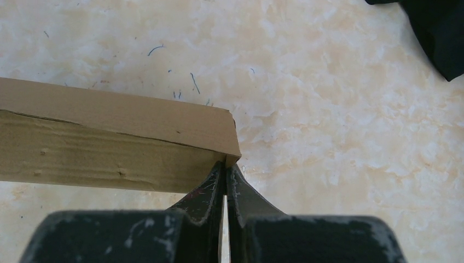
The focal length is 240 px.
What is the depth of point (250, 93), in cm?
26.2
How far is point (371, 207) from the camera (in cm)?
27.0
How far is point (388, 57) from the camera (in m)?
0.303
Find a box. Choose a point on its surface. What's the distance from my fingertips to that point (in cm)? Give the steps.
Where the fingertips would meet: pixel (225, 165), depth ~ 14.9 cm
Box: pixel (86, 137), depth ~ 12.9 cm
Forward = object depth - fingertip depth = 12.9 - 14.9 = -2.0 cm
Right of the fingertips ~ -7.6 cm
Down from the fingertips ~ -1.8 cm
Distance = sqrt(forward**2 + right**2 + down**2) = sqrt((-2.0)**2 + (-7.6)**2 + (-1.8)**2) = 8.1 cm
